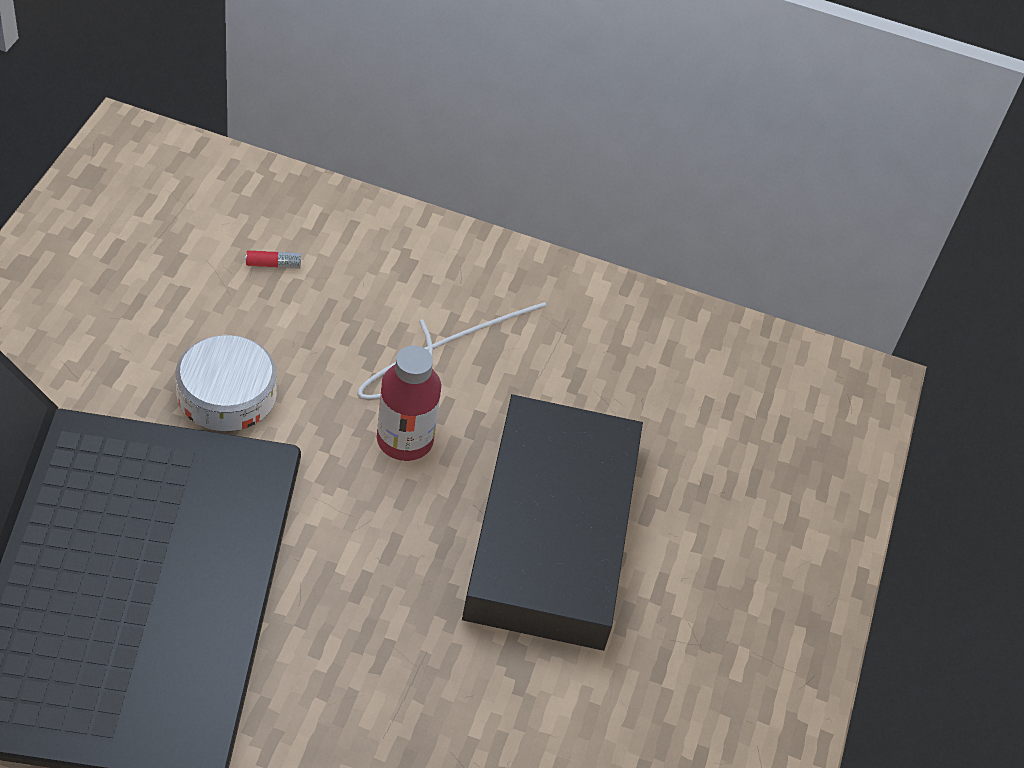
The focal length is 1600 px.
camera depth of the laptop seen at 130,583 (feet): 4.1
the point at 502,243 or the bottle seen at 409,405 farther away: point at 502,243
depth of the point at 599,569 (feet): 4.2
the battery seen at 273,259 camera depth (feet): 4.8
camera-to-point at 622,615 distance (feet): 4.3
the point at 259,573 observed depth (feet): 4.1
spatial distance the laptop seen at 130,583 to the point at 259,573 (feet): 0.3
